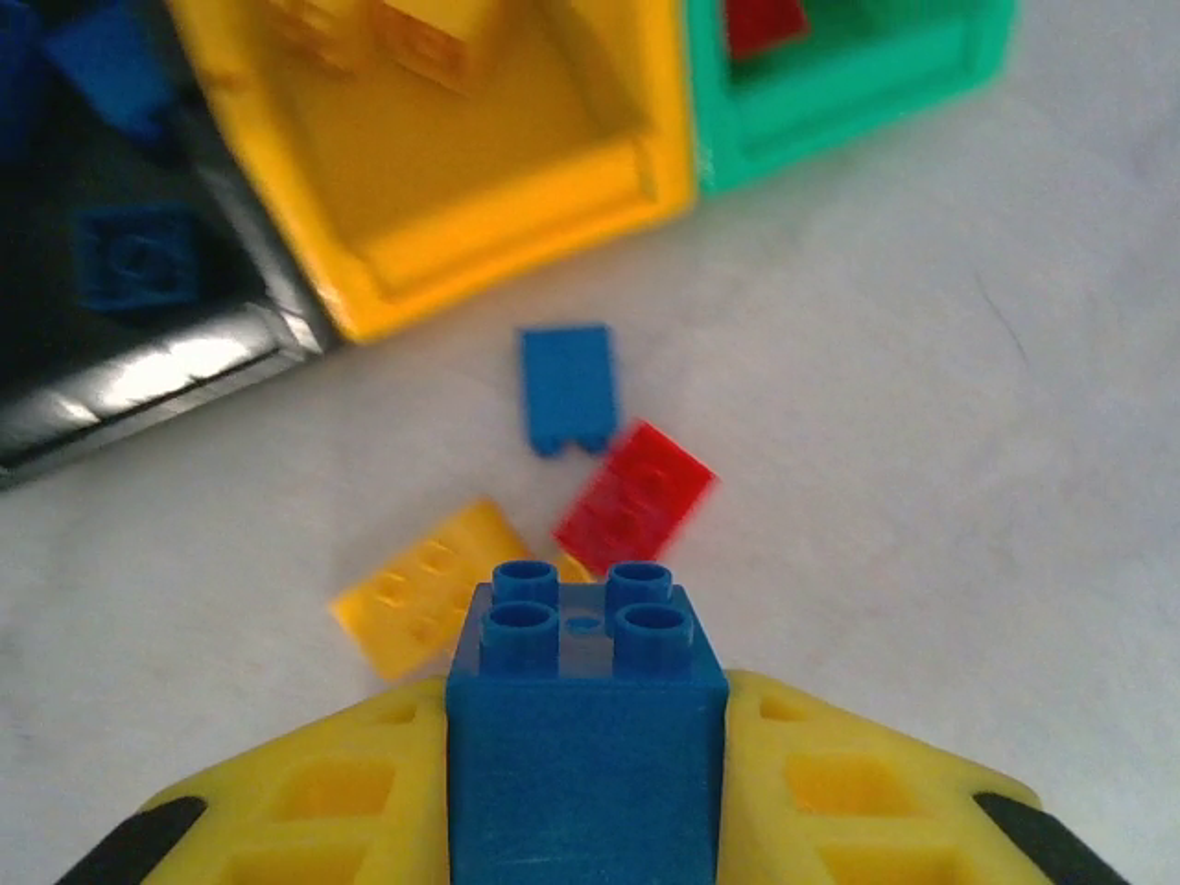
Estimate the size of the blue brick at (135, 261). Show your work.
True size ≈ 3.3 cm
Opposite edges: (131, 207), (140, 308)
Size in pixels = √((140 − 131)² + (308 − 207)²) = 101 px
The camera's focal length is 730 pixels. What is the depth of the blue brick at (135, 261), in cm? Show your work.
Depth = focal length × true size ÷ size in pixels = 730 × 3.3 ÷ 101 = 23.9 cm
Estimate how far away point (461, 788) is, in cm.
7.6
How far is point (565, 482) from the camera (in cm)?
25.2
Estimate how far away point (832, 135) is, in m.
0.241
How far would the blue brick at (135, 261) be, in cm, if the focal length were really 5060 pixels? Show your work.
Depth = focal length × true size ÷ size in pixels = 5060 × 3.3 ÷ 101 = 165.3 cm
